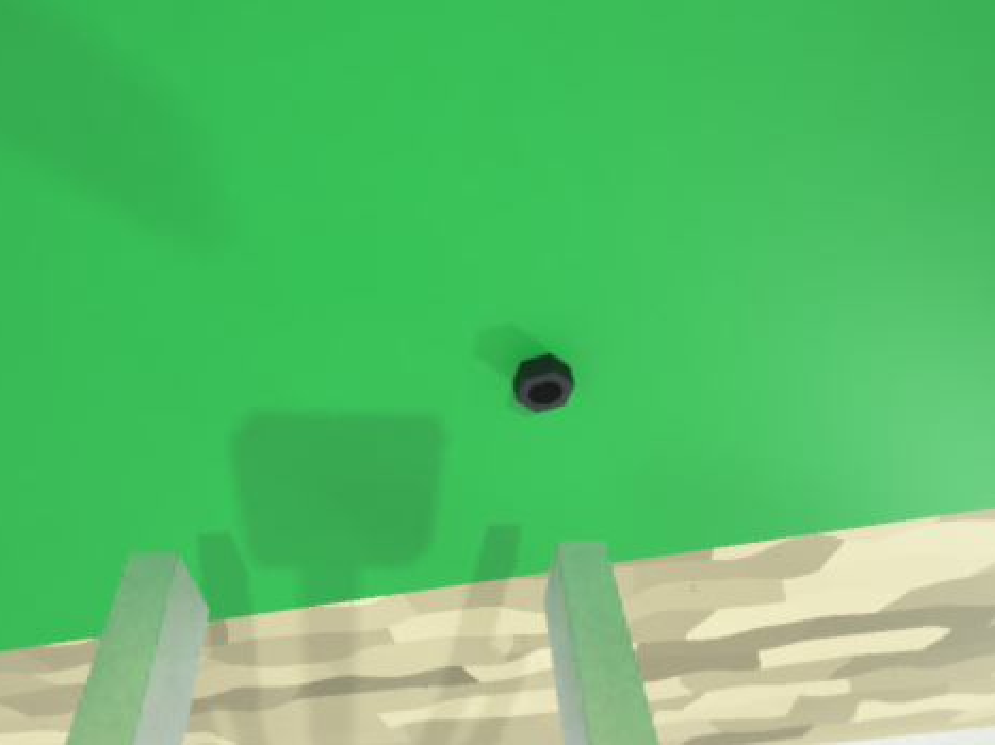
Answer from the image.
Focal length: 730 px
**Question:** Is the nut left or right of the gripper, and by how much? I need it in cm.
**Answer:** right: 3

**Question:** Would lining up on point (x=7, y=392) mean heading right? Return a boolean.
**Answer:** False

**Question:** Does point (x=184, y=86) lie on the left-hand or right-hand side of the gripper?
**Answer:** left

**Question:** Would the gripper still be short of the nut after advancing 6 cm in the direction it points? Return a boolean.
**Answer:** False

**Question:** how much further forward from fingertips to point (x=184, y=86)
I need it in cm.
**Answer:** 3

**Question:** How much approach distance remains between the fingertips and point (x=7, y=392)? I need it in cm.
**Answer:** 3

